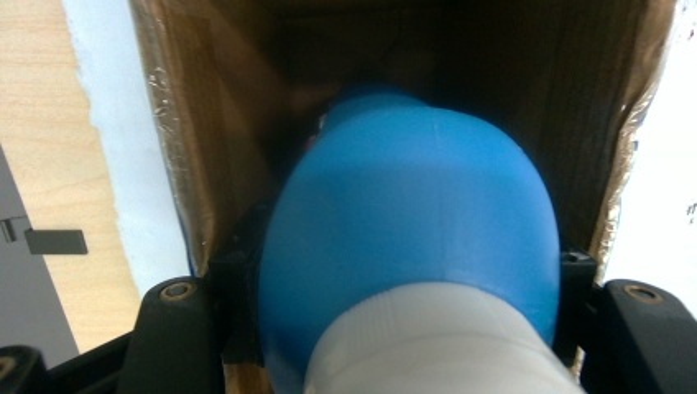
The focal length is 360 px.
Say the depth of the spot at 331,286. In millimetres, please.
Around 62 mm.
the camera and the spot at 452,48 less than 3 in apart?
No.
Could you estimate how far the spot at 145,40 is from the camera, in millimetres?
Around 67 mm.
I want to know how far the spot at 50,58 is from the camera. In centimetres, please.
Around 23.3 cm.
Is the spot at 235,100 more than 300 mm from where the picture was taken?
No.
